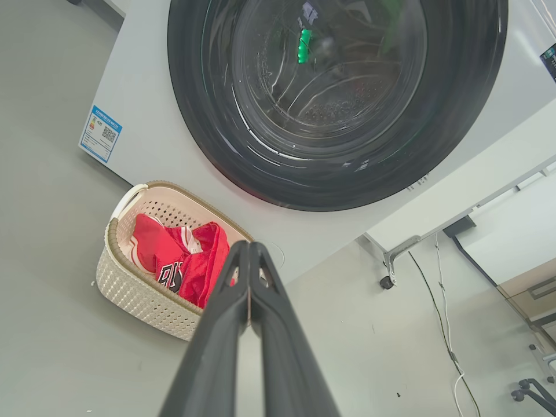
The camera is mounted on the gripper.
[request] What would you say the width of the small blue label located at 102,131 is (metres)?
[reply] about 0.071 m
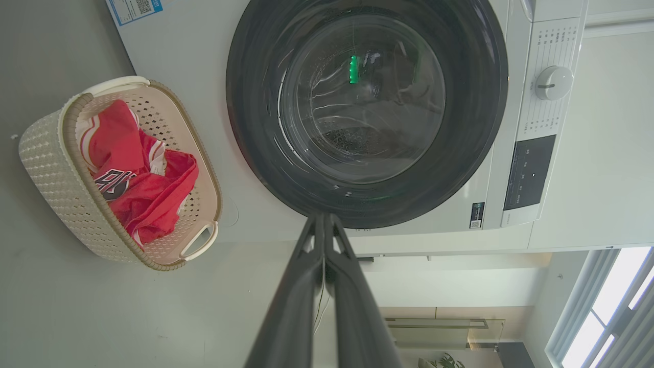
[request] What would you say the width of the basket located at 51,156 is (metres)?
[reply] about 0.237 m
